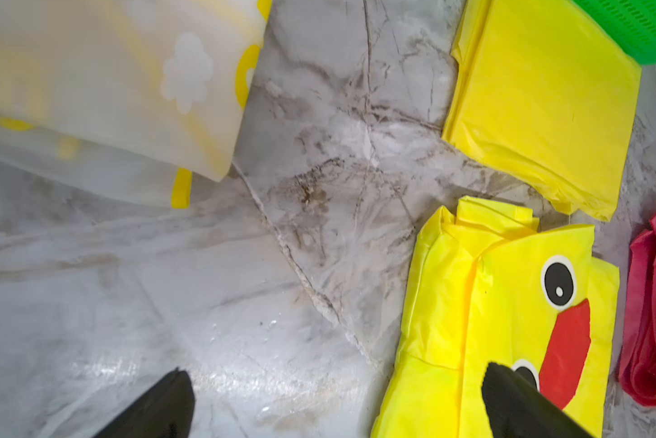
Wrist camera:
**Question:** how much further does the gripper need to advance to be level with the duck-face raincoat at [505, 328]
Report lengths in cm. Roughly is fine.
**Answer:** About 12 centimeters

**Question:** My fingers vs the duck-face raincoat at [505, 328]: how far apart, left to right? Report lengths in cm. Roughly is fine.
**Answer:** Right: 14 centimeters

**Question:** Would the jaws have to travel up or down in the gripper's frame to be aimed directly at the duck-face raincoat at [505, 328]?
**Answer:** Down

